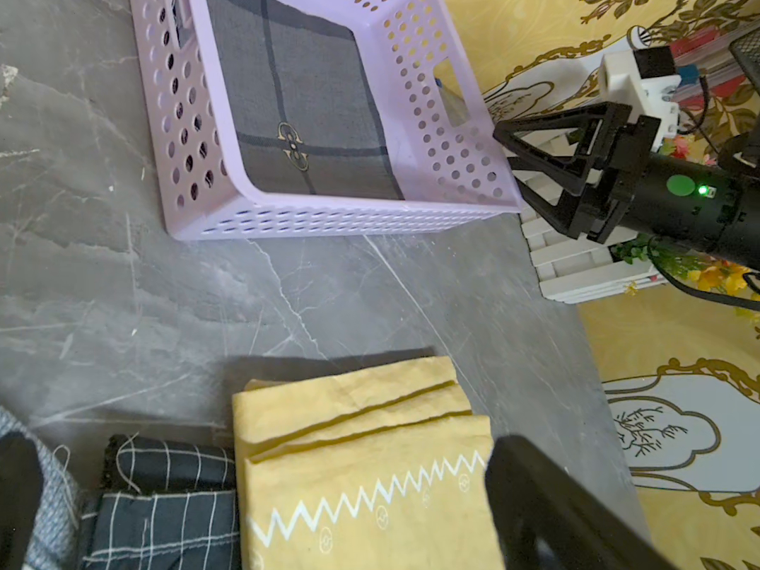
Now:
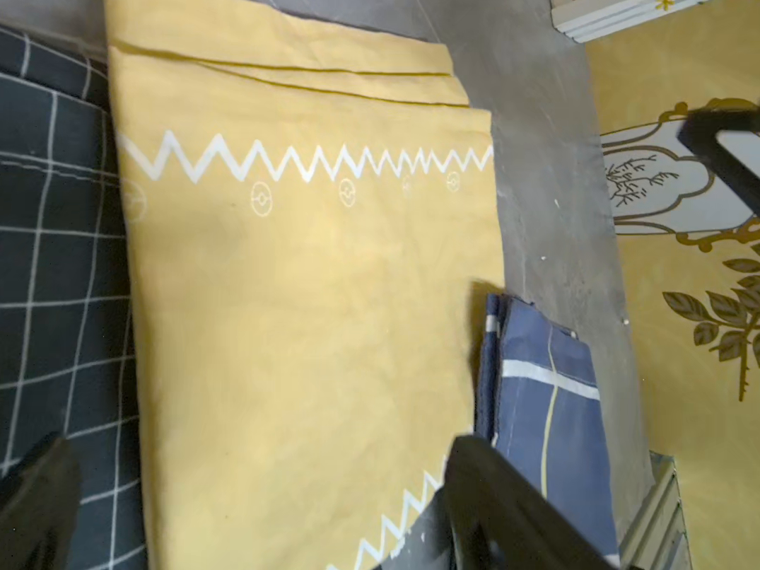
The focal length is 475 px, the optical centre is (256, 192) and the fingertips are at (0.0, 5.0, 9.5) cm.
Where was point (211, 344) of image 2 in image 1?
out of view
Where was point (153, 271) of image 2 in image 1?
out of view
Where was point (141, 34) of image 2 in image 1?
[255, 434]
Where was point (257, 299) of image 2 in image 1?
out of view
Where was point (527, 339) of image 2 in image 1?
out of view
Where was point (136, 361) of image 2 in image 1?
out of view
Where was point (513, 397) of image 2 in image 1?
out of view
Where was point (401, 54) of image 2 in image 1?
[415, 376]
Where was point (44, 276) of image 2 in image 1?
out of view
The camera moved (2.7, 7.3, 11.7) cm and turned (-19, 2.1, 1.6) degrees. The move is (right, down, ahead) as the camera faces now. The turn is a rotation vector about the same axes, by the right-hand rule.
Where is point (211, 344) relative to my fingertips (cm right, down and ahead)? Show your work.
Match in image 1: out of view, so can't triangulate
Depth ≈ 14.5 cm
Right of the camera ≈ -1.4 cm
Down from the camera ≈ 4.4 cm
Offset = (right, down, depth) - fingertips = (-1.4, 4.4, 14.5) - (0.0, 5.0, 9.5) = (-1.4, -0.6, 5.0) cm
Between the fingers? no
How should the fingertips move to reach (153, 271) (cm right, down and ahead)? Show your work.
Match in image 1: out of view, so can't triangulate
Depth ≈ 12.9 cm
Right of the camera = (x - centre x) * depth / focal length = (153 - 256) * 12.9 / 475 = -2.8 cm
Down from the camera = (y - centre y) * depth / focal length = (271 - 192) * 12.9 / 475 = 2.1 cm
Offset = (right, down, depth) - fingertips = (-2.8, 2.1, 12.9) - (0.0, 5.0, 9.5) = (-2.8, -2.9, 3.4) cm
Between the fingers? no
